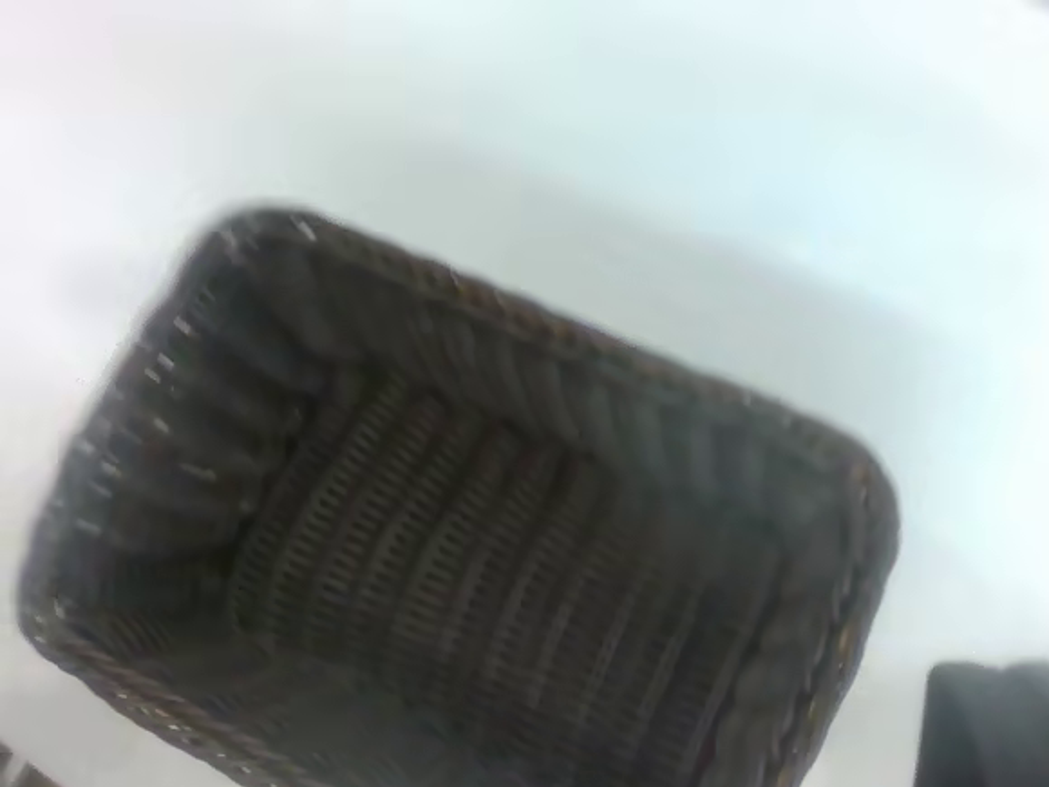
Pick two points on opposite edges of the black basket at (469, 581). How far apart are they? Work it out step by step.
True size ≈ 30.6 cm
Opposite edges: (81, 431), (825, 734)
Size in the image = √((825 - 81)² + (734 - 431)²) = 803 px
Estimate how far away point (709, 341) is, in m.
0.528
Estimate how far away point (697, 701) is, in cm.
48.7
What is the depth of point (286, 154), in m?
0.577
